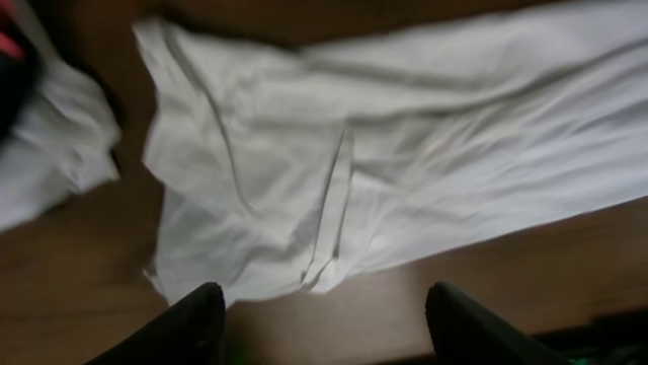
**How far apart are the point at (x=334, y=345) and the point at (x=120, y=301) in real space, point to point?**
Around 0.220 m, point to point.

**am i right that the point at (x=173, y=253) is further from camera than the point at (x=334, y=345)**
No.

**How much extra distance from the camera does the point at (x=612, y=188) have compared with the point at (x=177, y=130)?**
0.045 m farther.

**How much distance separates the camera from the point at (x=120, y=301)?**
Roughly 0.320 m.

